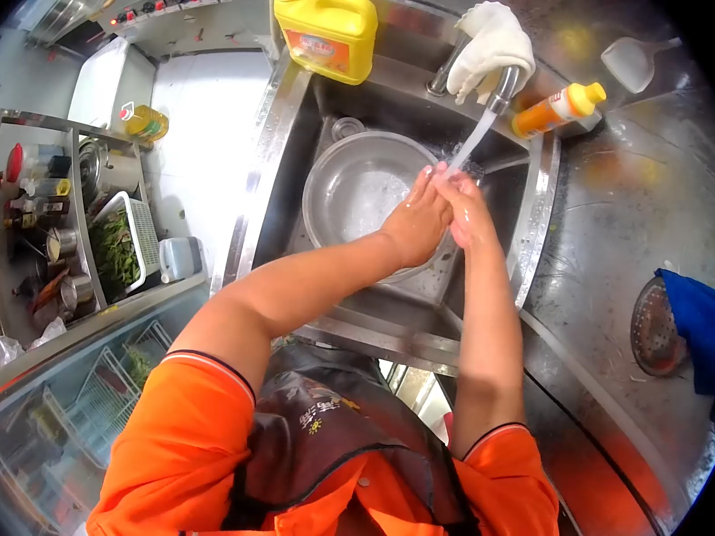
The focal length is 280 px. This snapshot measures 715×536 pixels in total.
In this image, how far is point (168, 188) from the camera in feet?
3.79

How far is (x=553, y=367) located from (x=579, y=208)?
0.30m

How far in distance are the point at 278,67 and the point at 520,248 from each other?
0.58 m

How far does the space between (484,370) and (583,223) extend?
34.2cm

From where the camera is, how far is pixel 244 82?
3.496 feet

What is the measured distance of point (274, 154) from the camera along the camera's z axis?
438 mm

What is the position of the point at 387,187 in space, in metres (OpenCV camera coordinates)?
(0.080, -0.206, 0.684)

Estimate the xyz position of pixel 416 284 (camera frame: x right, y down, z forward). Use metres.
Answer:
(0.157, 0.043, 0.719)

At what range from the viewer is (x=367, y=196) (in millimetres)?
685

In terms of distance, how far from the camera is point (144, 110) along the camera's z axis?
2.791 ft

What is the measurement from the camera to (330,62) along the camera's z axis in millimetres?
345

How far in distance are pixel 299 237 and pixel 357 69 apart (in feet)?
1.50

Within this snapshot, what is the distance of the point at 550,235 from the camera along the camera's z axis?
0.47 metres

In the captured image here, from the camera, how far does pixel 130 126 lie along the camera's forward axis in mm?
845

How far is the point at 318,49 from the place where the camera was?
0.32 meters

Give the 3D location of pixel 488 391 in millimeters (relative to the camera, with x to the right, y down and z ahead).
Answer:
(164, 148, 285)
